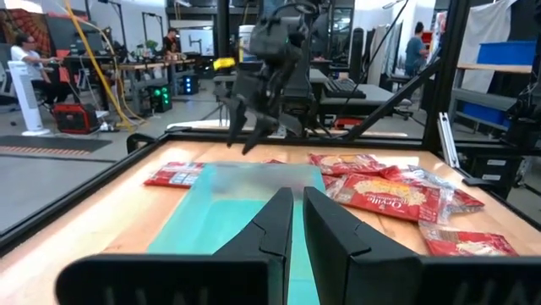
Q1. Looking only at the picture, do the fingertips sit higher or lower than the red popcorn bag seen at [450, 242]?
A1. The fingertips are higher in the picture.

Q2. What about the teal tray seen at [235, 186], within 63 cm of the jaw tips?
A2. yes

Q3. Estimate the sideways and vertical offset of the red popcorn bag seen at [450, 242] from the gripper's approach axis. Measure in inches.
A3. To line the gripper up with the red popcorn bag seen at [450, 242] in its own frame, it should move 8.7 in right and 6.8 in down.

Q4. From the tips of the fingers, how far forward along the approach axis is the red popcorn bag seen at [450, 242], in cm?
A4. 19.9 cm forward.

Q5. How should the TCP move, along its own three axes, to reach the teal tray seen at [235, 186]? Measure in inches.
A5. The fingertips will meet the teal tray seen at [235, 186] after a gripper-frame move of 3.1 in left, 6.5 in down and 13.7 in forward.

